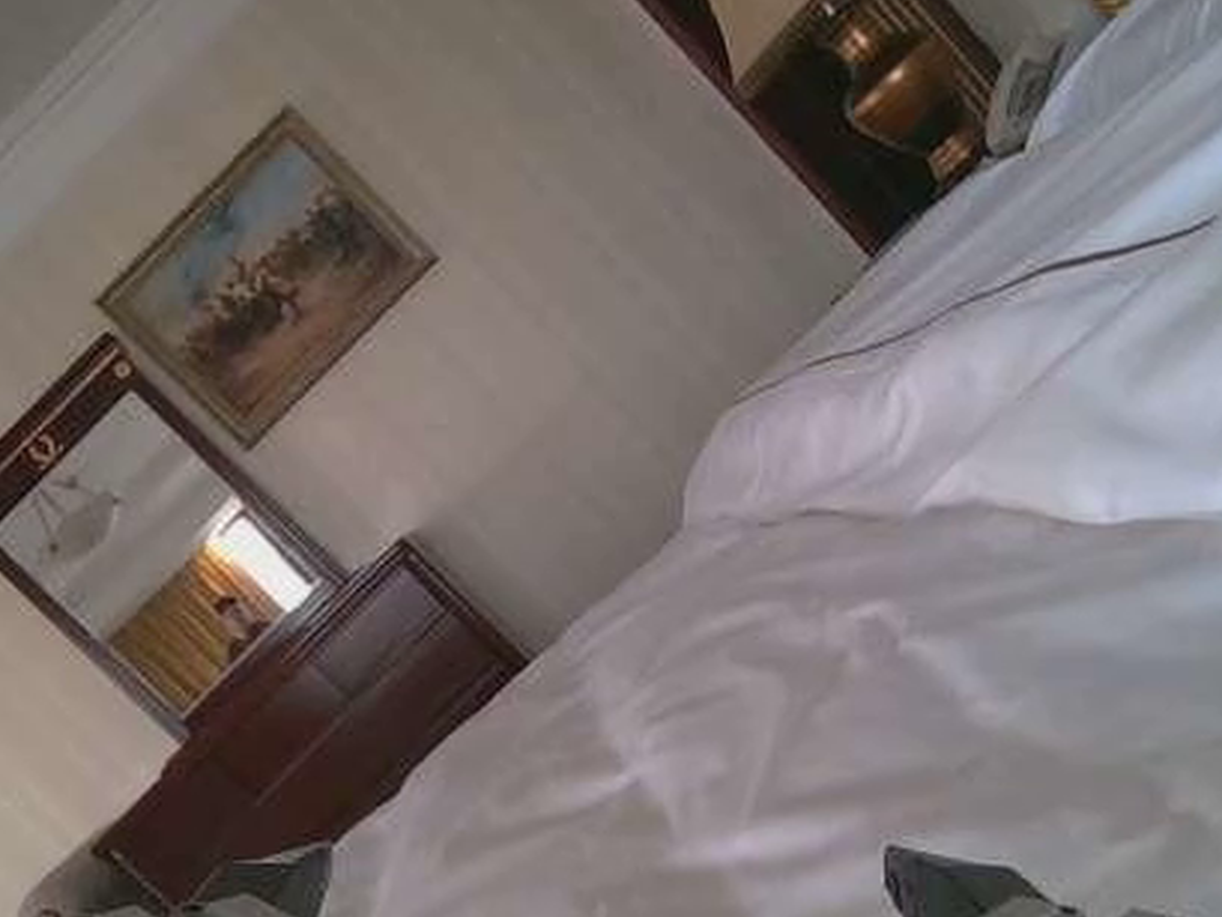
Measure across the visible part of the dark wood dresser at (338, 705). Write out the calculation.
Real size ≈ 112.9 cm
Endpoints: (152, 888), (456, 592)
Apparent size = √((456 − 152)² + (888 − 592)²) = 424 px
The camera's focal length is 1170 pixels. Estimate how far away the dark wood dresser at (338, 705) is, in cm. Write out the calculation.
Depth = focal length × real size ÷ apparent size = 1170 × 112.9 ÷ 424 = 311.5 cm
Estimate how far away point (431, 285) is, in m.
3.453
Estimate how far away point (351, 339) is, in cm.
344.8
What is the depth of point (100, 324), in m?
3.397
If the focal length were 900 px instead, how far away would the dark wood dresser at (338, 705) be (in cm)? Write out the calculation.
Depth = focal length × real size ÷ apparent size = 900 × 112.9 ÷ 424 = 239.6 cm
